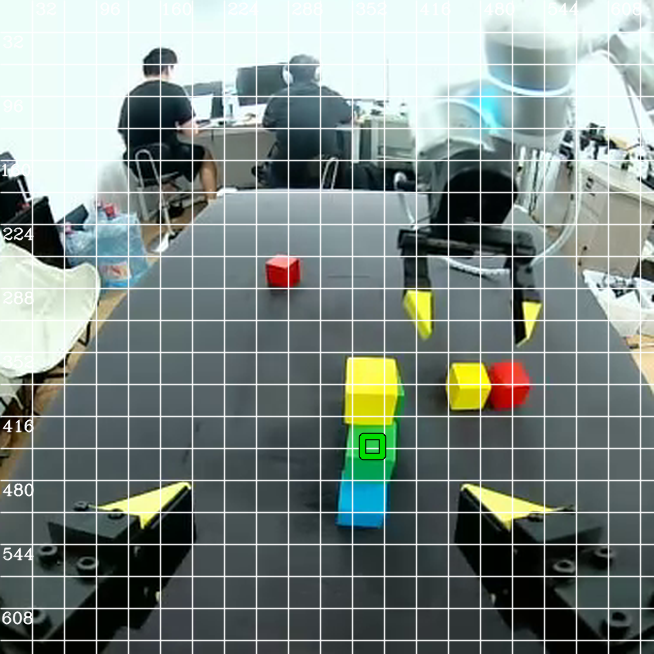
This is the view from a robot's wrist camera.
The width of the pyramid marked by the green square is 3 cm.
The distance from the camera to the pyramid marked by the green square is 22 cm.
